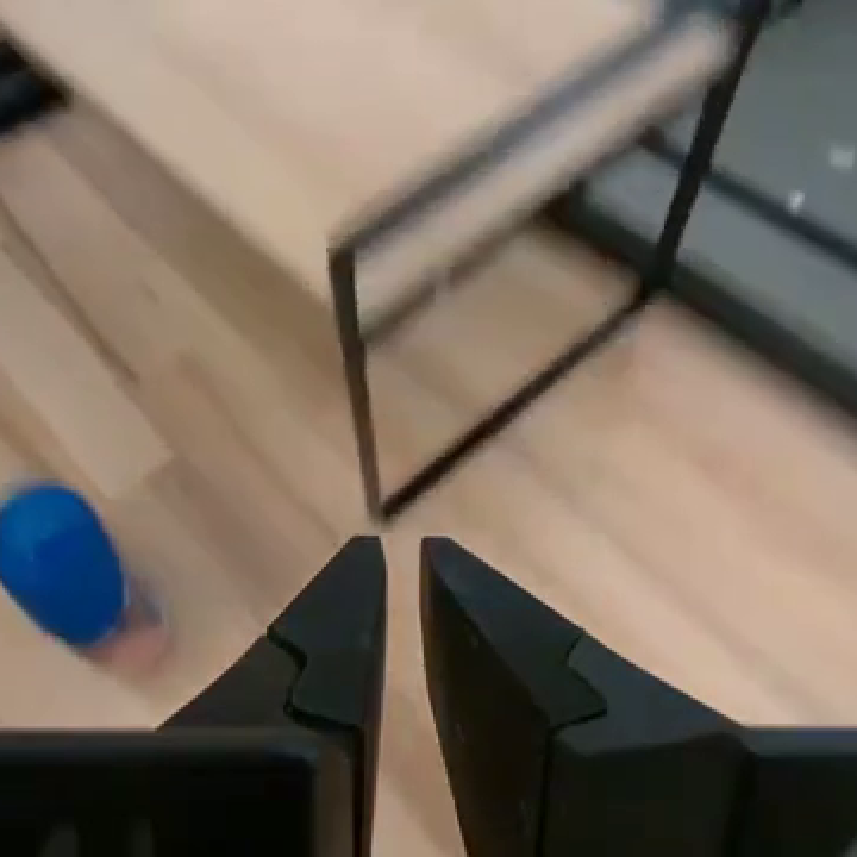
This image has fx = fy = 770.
How long is the blue cap near (58, 563) at its longest point? Use cm. A rough figure will do. Reply in plain English.

It measures roughly 6 cm.

The blue cap near (58, 563) — how wide is it in reality? Use cm. A rough figure will do. Reply in plain English.

Close to 4 cm.

